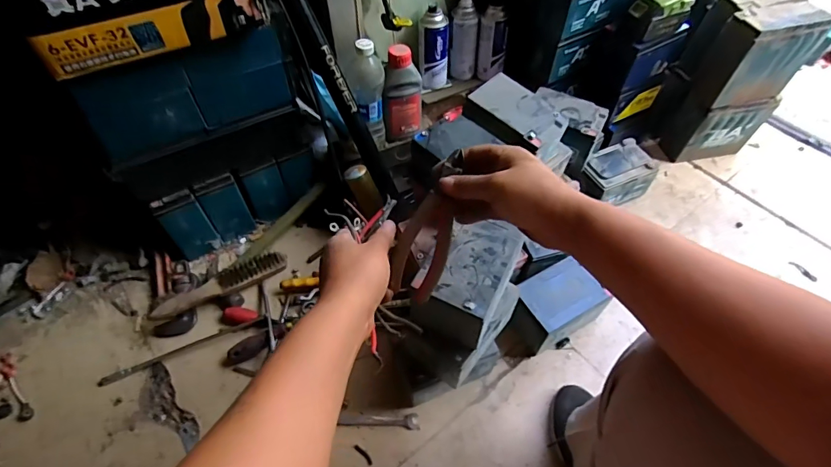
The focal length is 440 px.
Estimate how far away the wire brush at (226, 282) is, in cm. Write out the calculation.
Edges: (148, 316), (286, 256)
Physical size parallel to the image plane ≈ 28.2 cm
Size in pixels = √((286 - 148)² + (316 - 256)²) = 150 px
Distance from the camera = focal length · physical size / size in pixels = 440 · 28.2 / 150 = 82.7 cm
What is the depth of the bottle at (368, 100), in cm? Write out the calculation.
Edges: (372, 41), (372, 137)
Physical size parallel to the image plane ≈ 18.2 cm
Size in pixels = 137 - 41 = 96 px
Distance from the camera = focal length · physical size / size in pixels = 440 · 18.2 / 96 = 83.4 cm
